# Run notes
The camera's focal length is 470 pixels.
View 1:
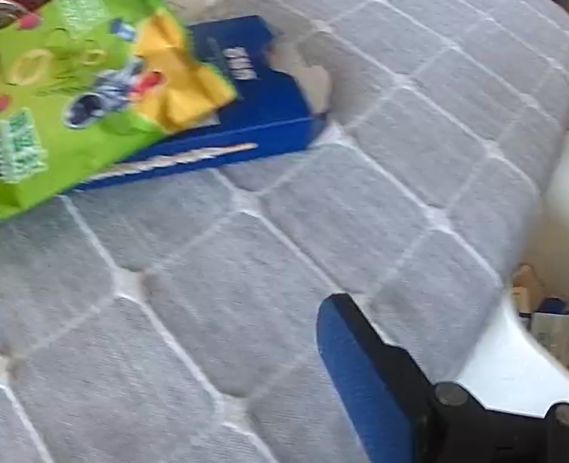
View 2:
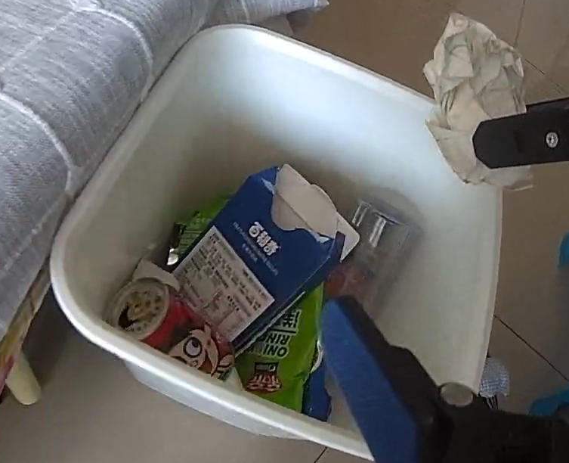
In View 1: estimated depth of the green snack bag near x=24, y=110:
20 cm
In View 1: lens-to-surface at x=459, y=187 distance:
25 cm
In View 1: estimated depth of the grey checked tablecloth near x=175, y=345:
18 cm
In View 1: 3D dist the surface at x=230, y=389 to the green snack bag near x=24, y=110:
17 cm
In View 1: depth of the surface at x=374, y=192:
24 cm
